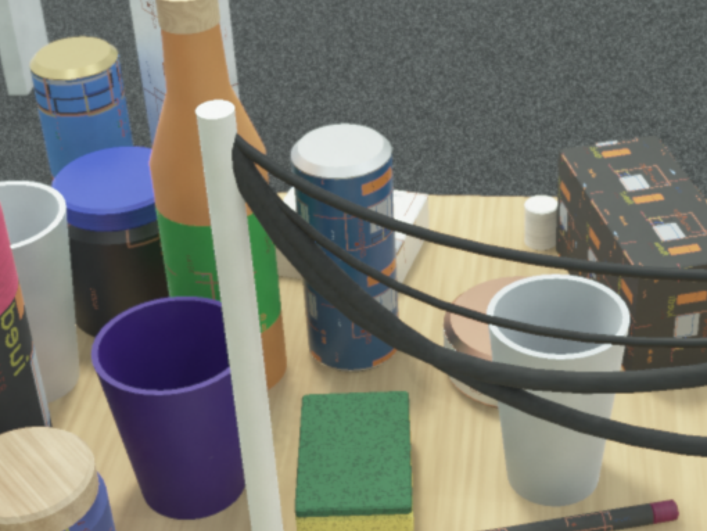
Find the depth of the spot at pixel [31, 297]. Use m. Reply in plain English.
The spot at pixel [31, 297] lies at roughly 0.733 metres from the camera.
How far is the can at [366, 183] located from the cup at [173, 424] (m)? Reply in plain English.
The estimated distance from the cup at [173, 424] to the can at [366, 183] is 0.161 metres.
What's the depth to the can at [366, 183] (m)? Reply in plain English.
The camera is separated from the can at [366, 183] by 0.717 metres.
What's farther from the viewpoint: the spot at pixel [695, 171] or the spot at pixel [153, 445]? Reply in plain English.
Measured from the camera, the farther of the spot at pixel [695, 171] and the spot at pixel [153, 445] is the spot at pixel [695, 171].
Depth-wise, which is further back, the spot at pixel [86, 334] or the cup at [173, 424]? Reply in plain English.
Between the spot at pixel [86, 334] and the cup at [173, 424], the one lying at greater depth is the spot at pixel [86, 334].
